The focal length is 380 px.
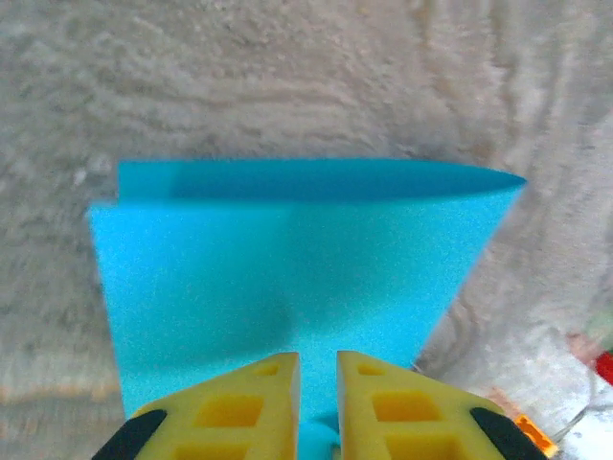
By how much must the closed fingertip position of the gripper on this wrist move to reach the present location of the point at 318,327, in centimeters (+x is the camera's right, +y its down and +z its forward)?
(0.1, -0.9, 0.7)

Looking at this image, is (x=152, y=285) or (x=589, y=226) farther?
(x=589, y=226)

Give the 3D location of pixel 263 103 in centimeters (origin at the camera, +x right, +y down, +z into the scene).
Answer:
(-0.8, -2.2, 6.5)

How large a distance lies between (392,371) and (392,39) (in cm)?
6.5

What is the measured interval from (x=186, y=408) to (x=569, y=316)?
264mm

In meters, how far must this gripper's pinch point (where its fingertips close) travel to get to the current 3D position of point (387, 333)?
0.036

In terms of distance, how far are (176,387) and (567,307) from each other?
0.236 m

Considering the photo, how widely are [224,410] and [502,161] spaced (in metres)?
0.099

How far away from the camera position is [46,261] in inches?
2.42

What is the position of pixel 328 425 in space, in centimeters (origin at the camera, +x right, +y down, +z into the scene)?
(0.7, 7.6, 14.5)

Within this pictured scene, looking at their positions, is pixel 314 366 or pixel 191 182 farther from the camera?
pixel 314 366

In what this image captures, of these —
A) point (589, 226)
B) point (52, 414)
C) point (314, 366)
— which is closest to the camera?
point (52, 414)

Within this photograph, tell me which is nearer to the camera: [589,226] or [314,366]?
[314,366]

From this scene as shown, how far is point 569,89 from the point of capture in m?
0.107

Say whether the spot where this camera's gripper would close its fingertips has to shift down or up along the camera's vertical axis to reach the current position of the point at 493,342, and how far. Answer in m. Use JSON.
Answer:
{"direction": "down", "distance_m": 0.024}

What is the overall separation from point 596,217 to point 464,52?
13.7 centimetres

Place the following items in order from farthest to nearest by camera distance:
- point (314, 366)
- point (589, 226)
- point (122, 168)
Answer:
point (589, 226), point (314, 366), point (122, 168)

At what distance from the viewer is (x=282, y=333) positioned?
0.095 m

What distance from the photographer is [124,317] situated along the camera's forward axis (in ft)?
0.230

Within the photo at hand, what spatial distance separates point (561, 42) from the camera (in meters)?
0.094

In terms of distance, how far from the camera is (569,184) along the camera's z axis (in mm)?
140

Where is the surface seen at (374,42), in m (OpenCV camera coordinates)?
(0.012, -0.035, 0.069)

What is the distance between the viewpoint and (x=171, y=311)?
0.244ft

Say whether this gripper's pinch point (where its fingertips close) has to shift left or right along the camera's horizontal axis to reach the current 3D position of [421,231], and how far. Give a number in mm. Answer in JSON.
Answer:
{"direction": "right", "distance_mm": 26}

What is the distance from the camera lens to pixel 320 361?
11.2 cm

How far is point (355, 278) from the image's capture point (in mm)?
94

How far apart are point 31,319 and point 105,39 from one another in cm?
5.0
